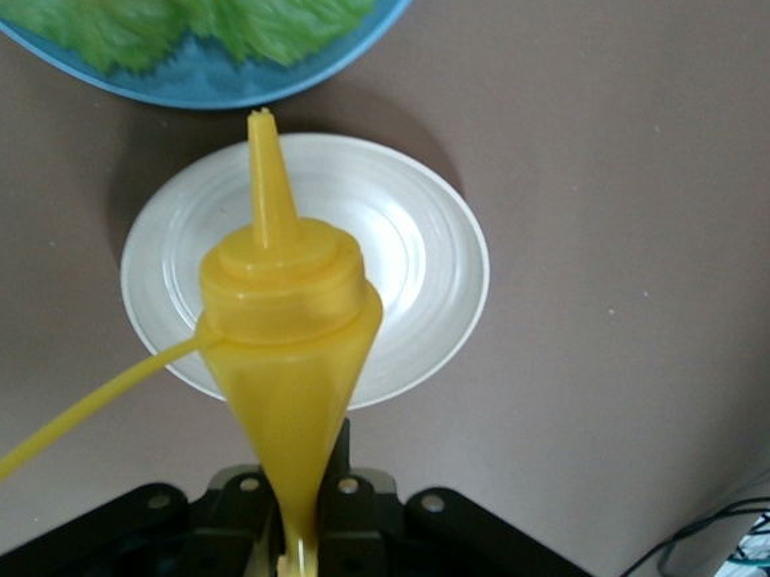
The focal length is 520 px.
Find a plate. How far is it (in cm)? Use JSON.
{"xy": [417, 231], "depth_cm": 28.8}
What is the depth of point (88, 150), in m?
0.250
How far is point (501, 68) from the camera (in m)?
0.243
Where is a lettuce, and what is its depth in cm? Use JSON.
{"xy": [113, 0], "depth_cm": 18.8}
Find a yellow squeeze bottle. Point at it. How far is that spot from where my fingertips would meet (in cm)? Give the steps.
Where the fingertips would meet: at (314, 447), depth ≈ 16.4 cm
Yellow squeeze bottle: at (290, 319), depth ≈ 10.6 cm
Forward = object depth - fingertip depth = 10.6 - 16.4 = -5.8 cm
Right of the fingertips ≈ -0.1 cm
Down from the fingertips ≈ -4.8 cm
Distance = sqrt(forward^2 + right^2 + down^2) = sqrt((-5.8)^2 + (-0.1)^2 + (-4.8)^2) = 7.5 cm
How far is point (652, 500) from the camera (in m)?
0.527
